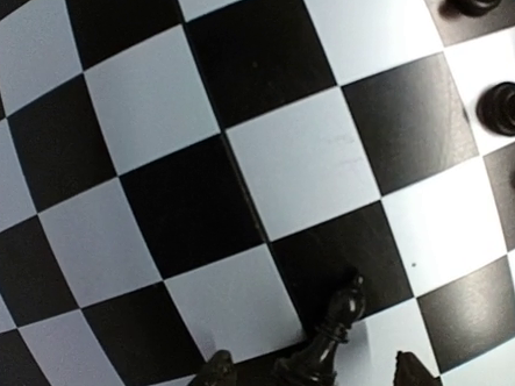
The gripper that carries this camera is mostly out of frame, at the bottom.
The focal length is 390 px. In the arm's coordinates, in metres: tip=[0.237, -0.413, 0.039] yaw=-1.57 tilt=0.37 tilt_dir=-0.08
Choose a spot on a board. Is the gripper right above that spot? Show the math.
Board: pixel (204, 92)
Going straight down, the gripper lands at: (315, 371)
Error right in the image: about -0.029 m
Error up in the image: about 0.072 m
Image right, in the arm's axes = (cos(yaw), sin(yaw)) = (cos(-1.57), sin(-1.57)) = (0.001, -1.000)
Image up, in the arm's axes = (-sin(yaw), cos(yaw)) = (1.000, 0.001)
Move = error right * image right + error up * image up = -0.029 * (0.001, -1.000) + 0.072 * (1.000, 0.001) = (0.072, 0.029) m
New position = tip + move = (0.237, -0.413) + (0.072, 0.029) = (0.309, -0.384) m
Distance to move = sqrt(0.072^2 + 0.029^2) = 0.078 m
Lined up (within 0.02 m)? 0.078 >= 0.02, so no
